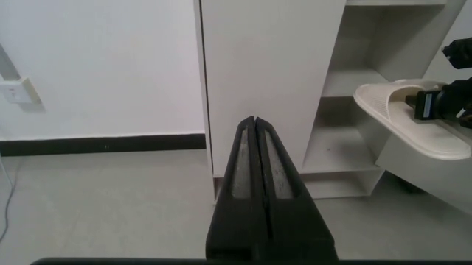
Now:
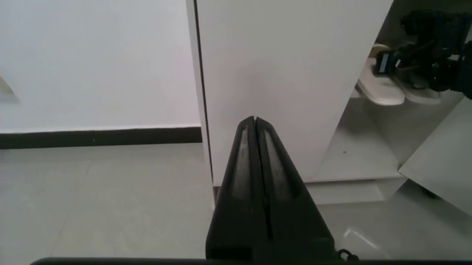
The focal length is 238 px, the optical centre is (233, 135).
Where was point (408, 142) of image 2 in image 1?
[380, 138]
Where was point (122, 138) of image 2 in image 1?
[132, 144]
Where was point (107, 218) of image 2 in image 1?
[118, 213]
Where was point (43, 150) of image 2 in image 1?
[59, 156]
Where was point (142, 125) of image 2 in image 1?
[150, 132]
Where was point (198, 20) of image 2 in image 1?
[205, 34]
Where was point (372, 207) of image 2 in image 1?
[356, 200]
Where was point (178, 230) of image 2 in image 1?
[182, 222]
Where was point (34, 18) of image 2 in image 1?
[69, 41]
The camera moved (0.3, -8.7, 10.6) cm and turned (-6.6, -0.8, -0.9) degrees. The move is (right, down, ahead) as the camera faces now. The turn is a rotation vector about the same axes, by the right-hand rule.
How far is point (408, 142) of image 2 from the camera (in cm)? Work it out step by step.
Match in image 1: (380, 138)
Lens distortion: small
With the camera's turn undone = (380, 138) rotated by (6.6, 0.8, 0.9) degrees = (385, 113)
Shift in y = 113 − 142 = -29 px
Pixels from centre = 113 − 135 = -22 px
Depth = (focal length × move down − pixels from centre × move ahead) ÷ shift = (238 × (-8.7) − (-22) × 10.6) ÷ (-29) = (-2070.6 − (-233.2)) ÷ (-29) = -1837.4 ÷ (-29) = 63.4 cm
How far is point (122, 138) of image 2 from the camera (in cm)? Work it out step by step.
Match in image 1: (132, 144)
Lens distortion: small
With the camera's turn undone = (132, 144) rotated by (6.6, 0.8, 0.9) degrees = (136, 115)
Shift in y = 115 − 138 = -23 px
Pixels from centre = 115 − 135 = -20 px
Depth = (focal length × move down − pixels from centre × move ahead) ÷ shift = (238 × (-8.7) − (-20) × 10.6) ÷ (-23) = (-2070.6 − (-212)) ÷ (-23) = -1858.6 ÷ (-23) = 80.8 cm
